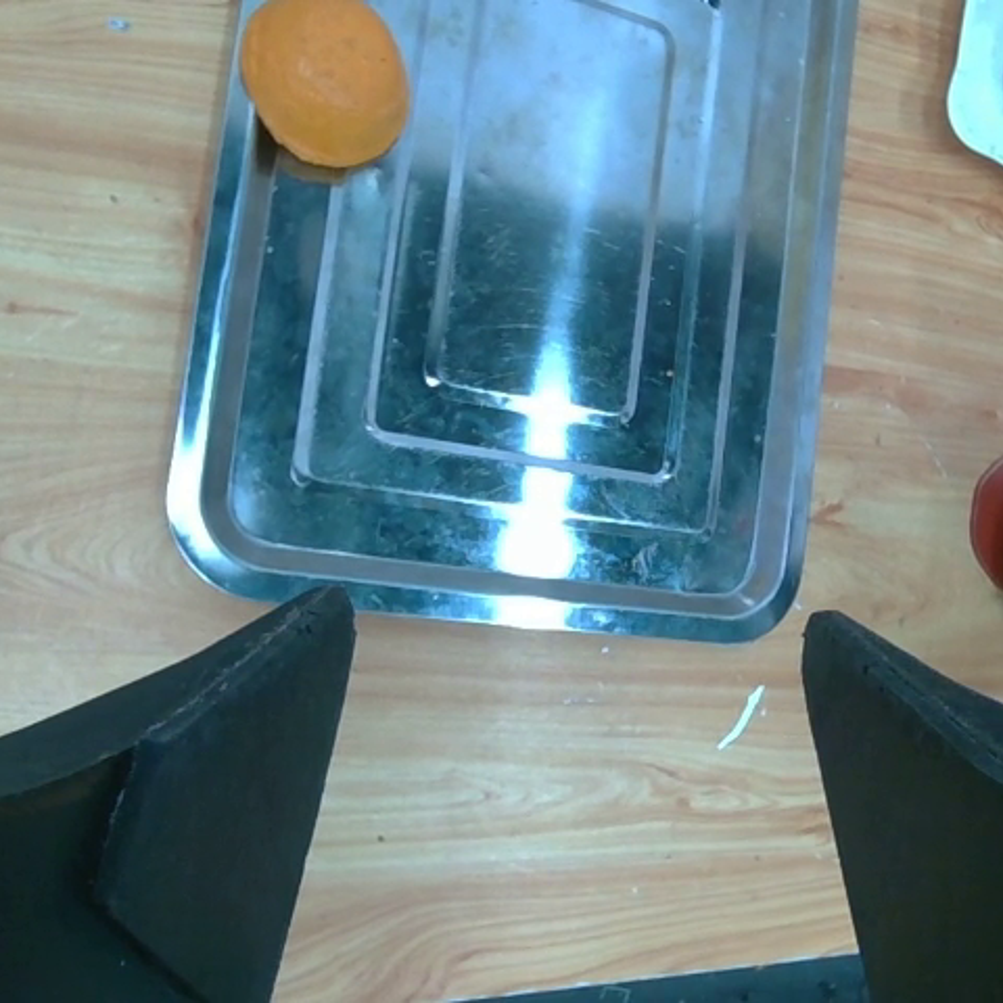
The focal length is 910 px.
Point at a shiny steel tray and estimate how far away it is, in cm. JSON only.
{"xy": [500, 418], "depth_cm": 36.3}
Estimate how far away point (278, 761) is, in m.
0.12
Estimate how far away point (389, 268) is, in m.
0.35
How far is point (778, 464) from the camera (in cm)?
40.2
